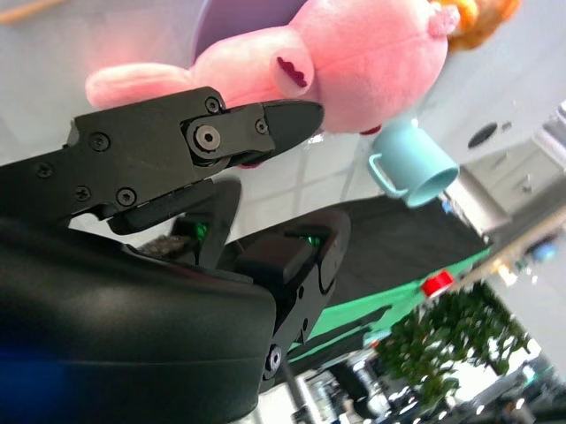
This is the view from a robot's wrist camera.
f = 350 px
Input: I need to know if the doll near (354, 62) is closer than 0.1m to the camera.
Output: no
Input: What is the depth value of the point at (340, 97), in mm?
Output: 222mm
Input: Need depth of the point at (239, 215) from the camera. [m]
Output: 0.485m
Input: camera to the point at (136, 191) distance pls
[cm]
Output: 7.7cm
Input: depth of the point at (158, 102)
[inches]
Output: 3.1in
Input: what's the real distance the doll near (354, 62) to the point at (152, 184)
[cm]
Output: 16.9cm
